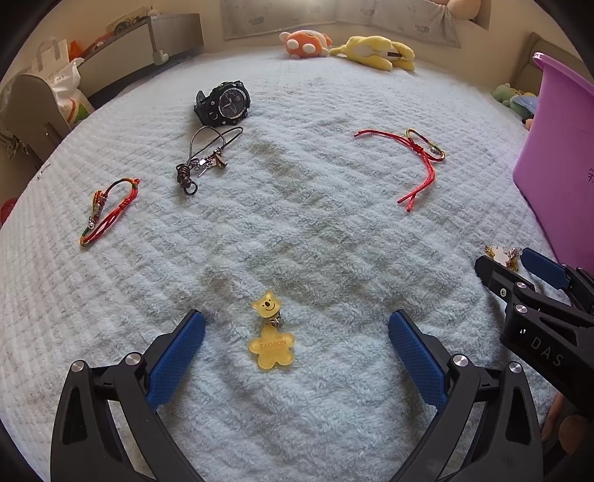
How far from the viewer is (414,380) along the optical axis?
0.073m

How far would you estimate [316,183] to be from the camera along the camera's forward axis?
0.501 ft

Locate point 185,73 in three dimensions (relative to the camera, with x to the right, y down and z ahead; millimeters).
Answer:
(-330, -515, 464)

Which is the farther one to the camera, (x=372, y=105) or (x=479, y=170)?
(x=372, y=105)

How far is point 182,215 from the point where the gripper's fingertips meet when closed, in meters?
0.098

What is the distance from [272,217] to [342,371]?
95mm

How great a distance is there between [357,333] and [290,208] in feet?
0.274

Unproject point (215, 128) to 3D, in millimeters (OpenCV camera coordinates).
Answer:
(-94, -136, 221)

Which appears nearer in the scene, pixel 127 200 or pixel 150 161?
pixel 127 200

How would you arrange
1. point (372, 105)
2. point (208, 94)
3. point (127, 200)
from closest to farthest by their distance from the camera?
point (127, 200) < point (372, 105) < point (208, 94)

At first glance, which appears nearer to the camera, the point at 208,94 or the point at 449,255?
the point at 449,255

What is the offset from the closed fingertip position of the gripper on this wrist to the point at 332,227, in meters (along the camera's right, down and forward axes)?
(0.021, -0.047, 0.001)

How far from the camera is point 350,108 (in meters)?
0.246

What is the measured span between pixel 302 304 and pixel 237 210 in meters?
0.075

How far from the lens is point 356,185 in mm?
153

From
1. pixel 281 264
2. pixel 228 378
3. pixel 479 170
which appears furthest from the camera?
pixel 479 170

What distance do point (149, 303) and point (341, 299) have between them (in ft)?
0.343

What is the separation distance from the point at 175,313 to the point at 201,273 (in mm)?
26

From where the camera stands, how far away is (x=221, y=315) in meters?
0.103

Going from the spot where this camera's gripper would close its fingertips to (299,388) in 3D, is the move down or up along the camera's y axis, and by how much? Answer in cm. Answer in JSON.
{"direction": "down", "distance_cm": 2.6}

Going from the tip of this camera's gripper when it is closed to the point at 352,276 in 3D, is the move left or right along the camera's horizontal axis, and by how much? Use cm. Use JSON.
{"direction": "right", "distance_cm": 2.8}

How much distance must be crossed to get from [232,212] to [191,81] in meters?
0.484

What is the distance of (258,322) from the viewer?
101mm

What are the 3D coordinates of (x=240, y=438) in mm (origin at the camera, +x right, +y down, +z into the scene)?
(-25, 82, 71)

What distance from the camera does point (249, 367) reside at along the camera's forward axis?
89 millimetres

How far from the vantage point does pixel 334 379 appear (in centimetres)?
8.7

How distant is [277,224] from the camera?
0.134m
